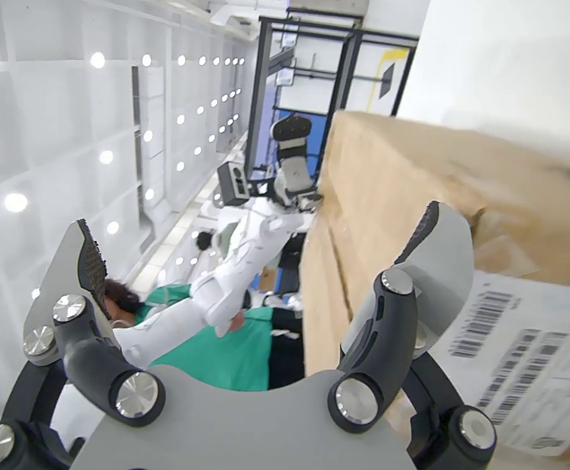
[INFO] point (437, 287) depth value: 9.1 cm
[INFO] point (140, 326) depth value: 66.3 cm
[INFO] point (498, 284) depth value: 12.0 cm
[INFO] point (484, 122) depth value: 34.7 cm
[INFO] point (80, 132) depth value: 359.9 cm
